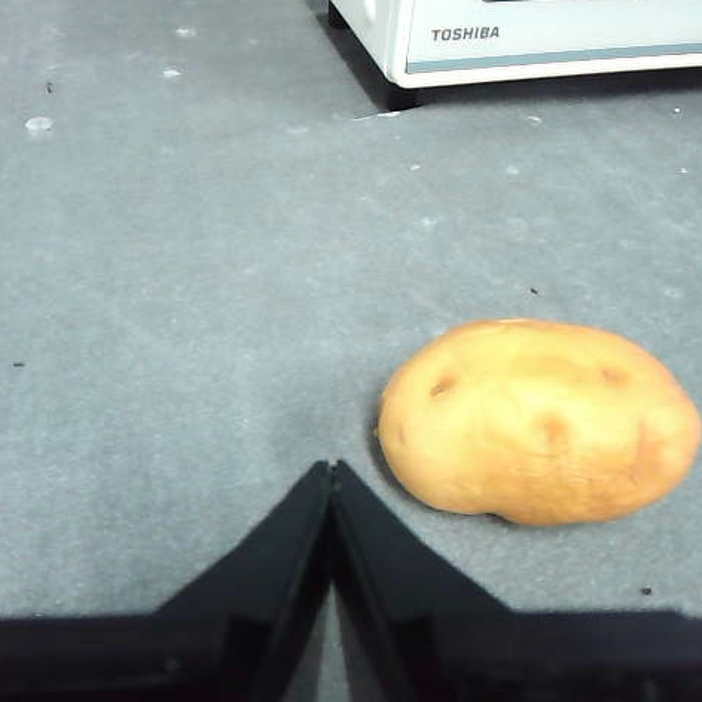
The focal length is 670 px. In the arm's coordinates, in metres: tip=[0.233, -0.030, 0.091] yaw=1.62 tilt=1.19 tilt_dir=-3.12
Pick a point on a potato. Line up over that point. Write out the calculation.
Potato: at (539, 421)
Spot straight below the gripper: (320, 699)
Error right in the image ≈ 0.059 m
Error up in the image ≈ 0.054 m
Image right, in the arm's axes = (cos(yaw), sin(yaw)) = (cos(1.62), sin(1.62)) = (-0.049, 0.999)
Image up, in the arm's axes = (-sin(yaw), cos(yaw)) = (-0.999, -0.049)
Move = error right × image right + error up × image up = 0.059 × (-0.049, 0.999) + 0.054 × (-0.999, -0.049) = (-0.057, 0.056) m
Target = tip + move = (0.233, -0.030) + (-0.057, 0.056) = (0.176, 0.026) m
Length of the move = √((-0.057)² + 0.056²) = 0.080 m
Lined up before moving (within 0.02 m)? 0.080 ≥ 0.02, so no
